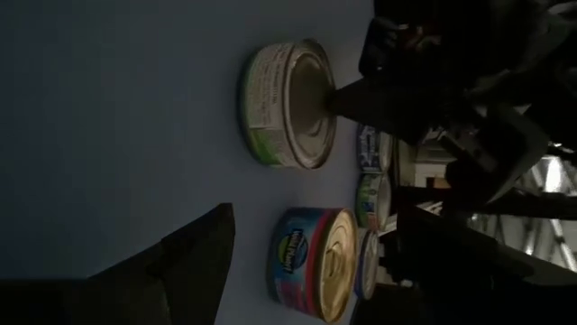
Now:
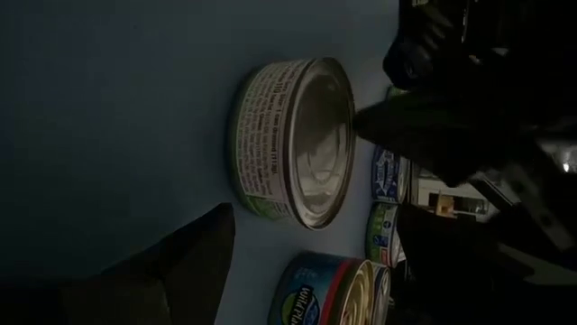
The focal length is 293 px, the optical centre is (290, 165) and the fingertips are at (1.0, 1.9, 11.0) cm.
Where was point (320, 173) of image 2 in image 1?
[310, 129]
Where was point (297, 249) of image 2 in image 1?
[290, 205]
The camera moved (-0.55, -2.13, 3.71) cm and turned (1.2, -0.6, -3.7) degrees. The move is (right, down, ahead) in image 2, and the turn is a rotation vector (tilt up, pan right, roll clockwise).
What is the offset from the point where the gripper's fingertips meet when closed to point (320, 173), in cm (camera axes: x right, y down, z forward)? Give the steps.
Same point in image 1: (310, 129)
Lens distortion: small
Corrected for the turn = (310, 129) rotated by (-1.2, 0.6, 3.7) degrees = (315, 137)
Parallax in y = 137 − 173 = -36 px
Pixels from centre = 137 − 165 = -28 px
Depth = (focal length × move down − pixels from centre × move ahead) / parallax = (293 × (-2.13) − (-28) × 3.71) / (-36) = (-624.09 − (-103.88)) / (-36) = -520.21 / (-36) = 14.5 cm
Right of the camera = (x − centre x) × depth / focal length = (320 − 290) × 14.5 / 293 = 1.5 cm
Down from the camera = (y − centre y) × depth / focal length = (173 − 165) × 14.5 / 293 = 0.4 cm
Offset = (right, down, depth) − fingertips = (1.5, 0.4, 14.5) − (1.0, 1.9, 11.0) = (0.5, -1.5, 3.5) cm
Is that point where the fingertips would close? no
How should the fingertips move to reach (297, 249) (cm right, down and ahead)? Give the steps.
Same point in image 1: (290, 205)
Lens distortion: small
Corrected for the turn = (290, 205) rotated by (-1.2, 0.6, 3.7) degrees = (290, 211)
Parallax in y = 211 − 249 = -38 px
Pixels from centre = 211 − 165 = 46 px
Depth = (focal length × move down − pixels from centre × move ahead) / parallax = (293 × (-2.13) − 46 × 3.71) / (-38) = (-624.09 − 170.66) / (-38) = -794.75 / (-38) = 20.9 cm
Right of the camera = (x − centre x) × depth / focal length = (297 − 290) × 20.9 / 293 = 0.5 cm
Down from the camera = (y − centre y) × depth / focal length = (249 − 165) × 20.9 / 293 = 6.0 cm
Offset = (right, down, depth) − fingertips = (0.5, 6.0, 20.9) − (1.0, 1.9, 11.0) = (-0.5, 4.1, 9.9) cm
Is that point where the fingertips would close? no
